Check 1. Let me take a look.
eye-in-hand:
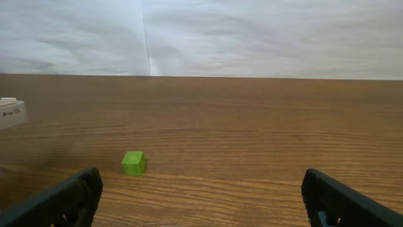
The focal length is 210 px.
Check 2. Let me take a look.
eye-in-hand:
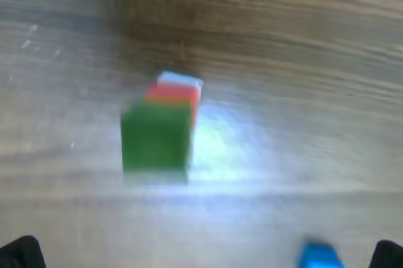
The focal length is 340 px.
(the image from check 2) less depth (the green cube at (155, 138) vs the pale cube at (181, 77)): The green cube.
